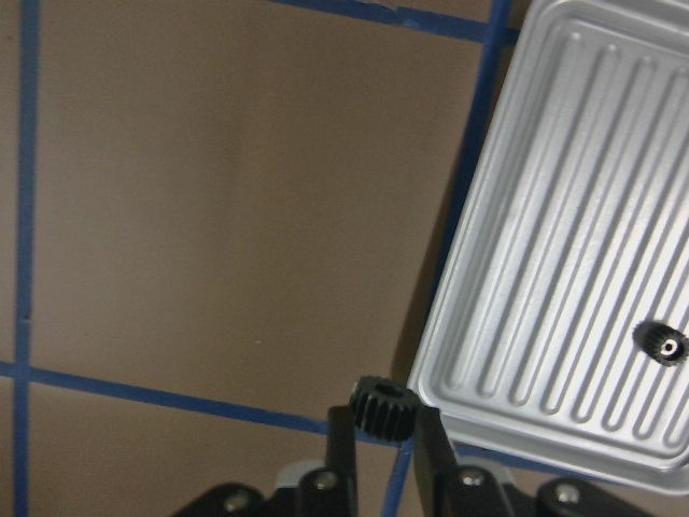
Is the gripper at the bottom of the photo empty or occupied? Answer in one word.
Occupied

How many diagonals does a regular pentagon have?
A regular pentagon has five diagonals.

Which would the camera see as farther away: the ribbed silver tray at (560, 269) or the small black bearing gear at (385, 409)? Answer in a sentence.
When the ribbed silver tray at (560, 269) and the small black bearing gear at (385, 409) are compared by camera distance, the farther is the ribbed silver tray.

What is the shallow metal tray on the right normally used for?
It is normally used for holding or carrying items, such as food being baked.

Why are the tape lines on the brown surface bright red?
The tape lines are blue, not red.

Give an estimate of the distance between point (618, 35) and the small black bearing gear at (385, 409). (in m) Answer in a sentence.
distance from point (618, 35) to the small black bearing gear at (385, 409) is roughly 0.229 m

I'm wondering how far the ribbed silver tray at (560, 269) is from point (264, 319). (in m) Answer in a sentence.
The straight-line distance between point (264, 319) and the ribbed silver tray at (560, 269) is 0.172 m.

